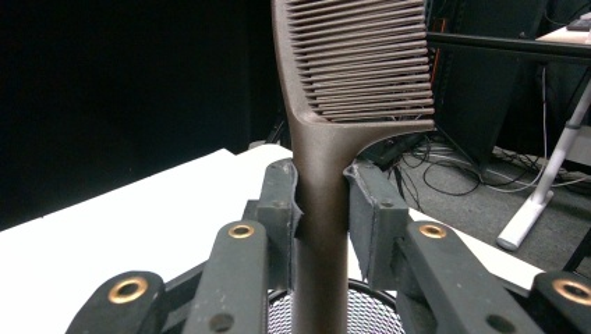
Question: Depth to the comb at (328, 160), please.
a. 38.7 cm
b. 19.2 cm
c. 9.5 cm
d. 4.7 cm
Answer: c

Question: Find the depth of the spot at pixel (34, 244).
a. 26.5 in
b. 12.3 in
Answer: b

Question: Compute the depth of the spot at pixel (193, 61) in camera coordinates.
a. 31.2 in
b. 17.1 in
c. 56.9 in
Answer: a

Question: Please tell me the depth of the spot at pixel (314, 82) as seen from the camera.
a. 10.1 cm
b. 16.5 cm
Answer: a

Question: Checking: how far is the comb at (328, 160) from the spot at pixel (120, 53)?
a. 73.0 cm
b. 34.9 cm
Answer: a

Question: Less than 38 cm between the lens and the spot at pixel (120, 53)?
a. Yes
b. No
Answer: b

